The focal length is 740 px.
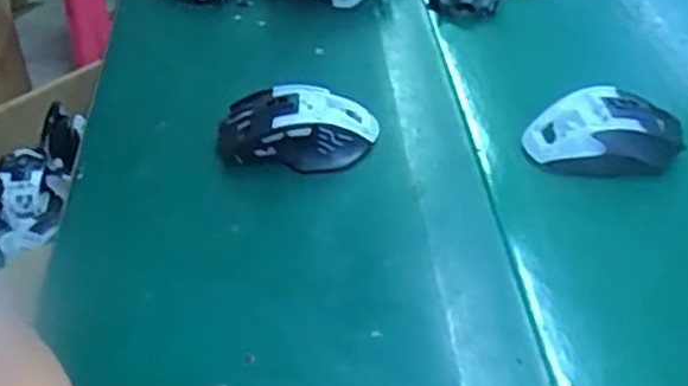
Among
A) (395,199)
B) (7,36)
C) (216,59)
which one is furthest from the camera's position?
(7,36)

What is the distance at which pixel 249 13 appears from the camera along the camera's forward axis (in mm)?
715

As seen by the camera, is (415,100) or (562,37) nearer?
(415,100)

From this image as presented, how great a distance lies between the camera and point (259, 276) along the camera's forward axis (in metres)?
0.469

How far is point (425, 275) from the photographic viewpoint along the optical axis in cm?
45.6

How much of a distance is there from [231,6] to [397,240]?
1.142 feet

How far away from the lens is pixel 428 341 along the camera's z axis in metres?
0.424

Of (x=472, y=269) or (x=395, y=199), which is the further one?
(x=395, y=199)

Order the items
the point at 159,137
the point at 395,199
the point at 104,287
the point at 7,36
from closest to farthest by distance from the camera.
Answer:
1. the point at 104,287
2. the point at 395,199
3. the point at 159,137
4. the point at 7,36

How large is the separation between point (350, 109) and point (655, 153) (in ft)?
0.745

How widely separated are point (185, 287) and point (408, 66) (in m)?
0.288

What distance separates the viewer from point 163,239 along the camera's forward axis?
50.0cm

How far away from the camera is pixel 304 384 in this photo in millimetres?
415

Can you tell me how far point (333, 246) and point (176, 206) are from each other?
0.121m

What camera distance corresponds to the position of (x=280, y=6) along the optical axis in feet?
2.377

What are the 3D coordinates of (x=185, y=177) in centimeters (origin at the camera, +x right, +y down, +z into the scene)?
(-11.6, -1.2, 54.2)

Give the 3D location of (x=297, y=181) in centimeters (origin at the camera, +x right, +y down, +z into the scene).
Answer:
(-3.4, -0.8, 53.1)

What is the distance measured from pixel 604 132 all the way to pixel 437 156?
4.82 inches

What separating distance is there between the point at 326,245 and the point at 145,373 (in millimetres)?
139

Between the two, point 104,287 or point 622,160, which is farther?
point 622,160

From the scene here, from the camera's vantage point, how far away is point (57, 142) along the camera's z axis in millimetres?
1078

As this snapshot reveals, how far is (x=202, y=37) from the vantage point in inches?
28.04

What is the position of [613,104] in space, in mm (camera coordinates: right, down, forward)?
(198, -65, 537)
